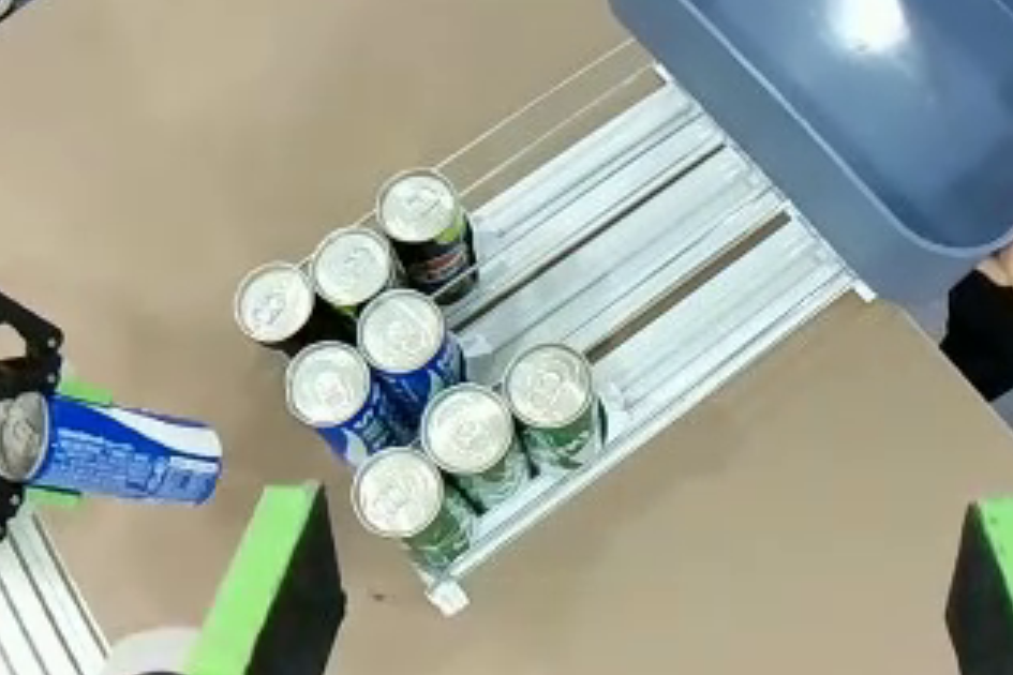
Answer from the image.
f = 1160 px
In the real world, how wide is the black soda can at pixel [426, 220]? 5.1 cm
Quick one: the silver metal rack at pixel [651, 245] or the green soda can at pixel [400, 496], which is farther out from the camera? the silver metal rack
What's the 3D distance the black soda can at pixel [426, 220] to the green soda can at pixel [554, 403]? 14.9 cm
